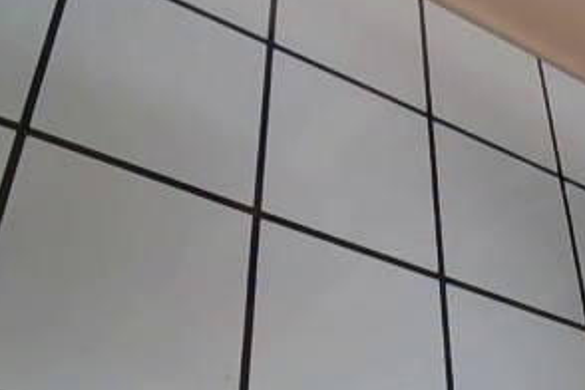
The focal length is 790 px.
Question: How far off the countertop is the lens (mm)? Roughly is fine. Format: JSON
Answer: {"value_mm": 250}

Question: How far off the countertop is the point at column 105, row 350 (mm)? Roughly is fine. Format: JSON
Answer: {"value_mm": 0}

